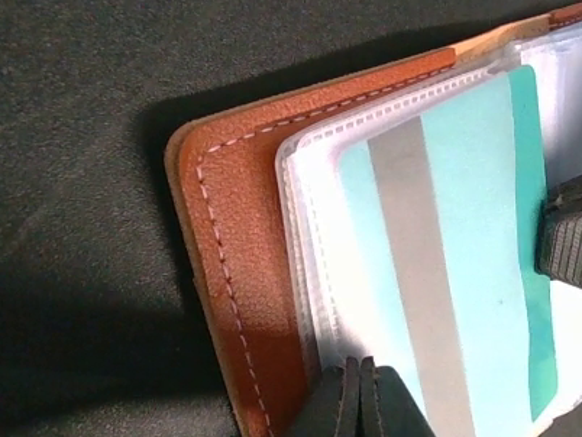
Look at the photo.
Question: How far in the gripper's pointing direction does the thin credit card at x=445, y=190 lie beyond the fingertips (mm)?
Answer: 24 mm.

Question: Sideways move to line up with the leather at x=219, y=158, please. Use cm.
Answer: 1.9 cm to the left.

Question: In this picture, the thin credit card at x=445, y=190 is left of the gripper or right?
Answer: Right.

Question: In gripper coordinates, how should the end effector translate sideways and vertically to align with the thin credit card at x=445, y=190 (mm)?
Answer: 16 mm to the right / 27 mm up.

